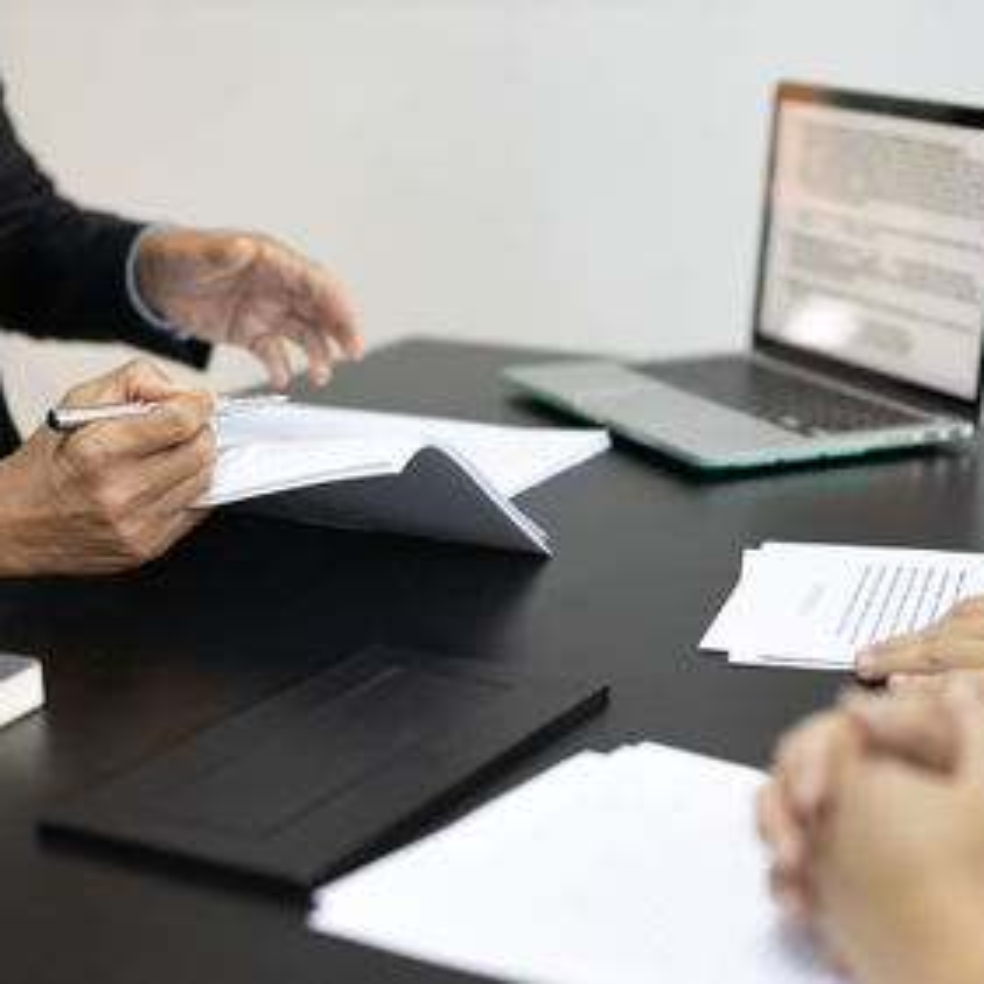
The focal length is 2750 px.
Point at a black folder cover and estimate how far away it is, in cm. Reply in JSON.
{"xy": [330, 768], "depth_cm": 119.5}
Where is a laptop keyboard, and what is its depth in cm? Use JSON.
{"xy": [779, 397], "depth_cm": 178.9}
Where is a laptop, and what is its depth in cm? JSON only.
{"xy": [838, 295], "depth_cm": 182.2}
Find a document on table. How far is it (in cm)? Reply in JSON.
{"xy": [933, 579], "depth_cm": 143.8}
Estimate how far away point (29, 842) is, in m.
1.168
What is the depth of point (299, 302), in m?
1.810
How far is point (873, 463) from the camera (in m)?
1.676
